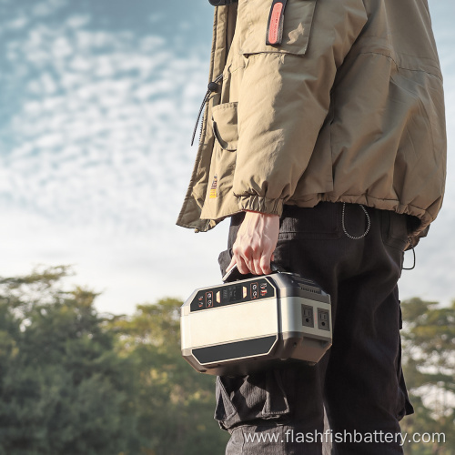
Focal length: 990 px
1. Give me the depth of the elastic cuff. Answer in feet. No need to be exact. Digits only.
6
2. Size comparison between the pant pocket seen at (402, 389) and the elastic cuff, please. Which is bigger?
pant pocket
